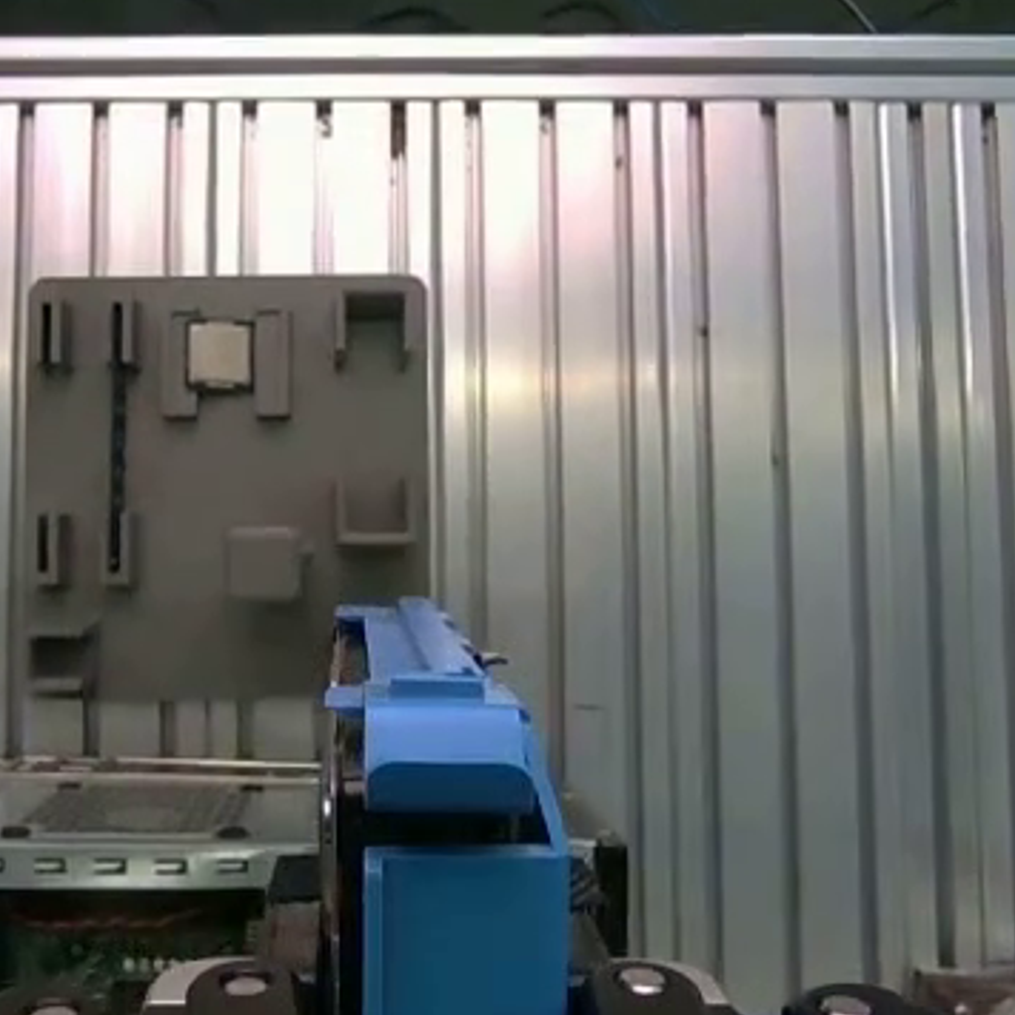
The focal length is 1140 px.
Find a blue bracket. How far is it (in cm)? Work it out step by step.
Position in the image: (466, 922)
Opposite edges: (363, 866), (564, 849)
Apparent span = sqrt((564 - 363)^2 + (866 - 849)^2) = 202 px
Actual span ≈ 2.1 cm
Distance from the camera = focal length * actual span / apparent span = 1140 * 2.1 / 202 = 11.9 cm
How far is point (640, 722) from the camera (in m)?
0.58
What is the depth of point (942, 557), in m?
0.59
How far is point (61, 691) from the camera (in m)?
0.58
